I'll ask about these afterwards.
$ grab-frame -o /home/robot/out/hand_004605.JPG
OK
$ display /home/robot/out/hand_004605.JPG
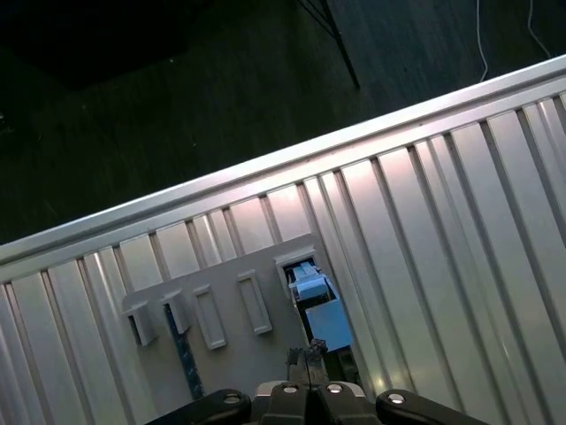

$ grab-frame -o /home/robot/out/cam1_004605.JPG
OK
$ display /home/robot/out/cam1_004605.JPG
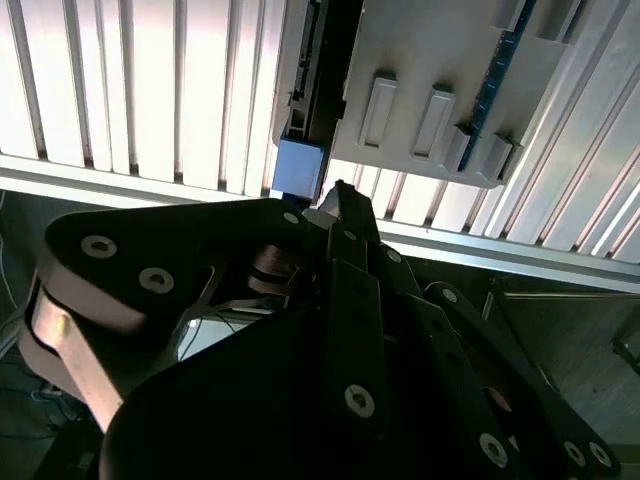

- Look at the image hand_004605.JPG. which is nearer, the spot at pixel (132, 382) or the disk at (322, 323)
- the disk at (322, 323)
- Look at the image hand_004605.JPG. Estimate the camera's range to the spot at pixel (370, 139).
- 357 millimetres
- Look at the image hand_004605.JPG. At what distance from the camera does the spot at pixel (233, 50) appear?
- 1204 millimetres
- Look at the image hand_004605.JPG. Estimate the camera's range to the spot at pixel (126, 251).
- 354 millimetres
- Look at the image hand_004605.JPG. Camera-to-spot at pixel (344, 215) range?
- 354 millimetres
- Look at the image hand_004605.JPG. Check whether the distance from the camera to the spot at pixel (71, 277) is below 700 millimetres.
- yes
